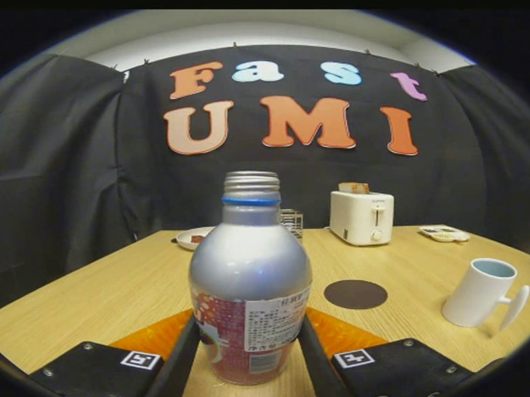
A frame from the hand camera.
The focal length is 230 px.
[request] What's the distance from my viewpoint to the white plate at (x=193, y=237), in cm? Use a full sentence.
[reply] The white plate at (x=193, y=237) appears at a camera distance of 65.4 cm.
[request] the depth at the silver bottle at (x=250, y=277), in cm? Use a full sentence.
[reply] The silver bottle at (x=250, y=277) has a depth from the camera of 9.7 cm.
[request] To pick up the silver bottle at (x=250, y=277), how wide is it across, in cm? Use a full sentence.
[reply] The width of the silver bottle at (x=250, y=277) is 6.1 cm.
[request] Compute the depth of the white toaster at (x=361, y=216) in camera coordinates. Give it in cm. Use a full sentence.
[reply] In camera coordinates, the white toaster at (x=361, y=216) has a depth of 52.4 cm.
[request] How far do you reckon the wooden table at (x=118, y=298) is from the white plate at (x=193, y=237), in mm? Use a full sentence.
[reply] A string stretched from the wooden table at (x=118, y=298) to the white plate at (x=193, y=237) would measure 360 mm.
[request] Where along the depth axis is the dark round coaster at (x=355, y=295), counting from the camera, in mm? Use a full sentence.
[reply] From the lens, the dark round coaster at (x=355, y=295) is about 303 mm away.
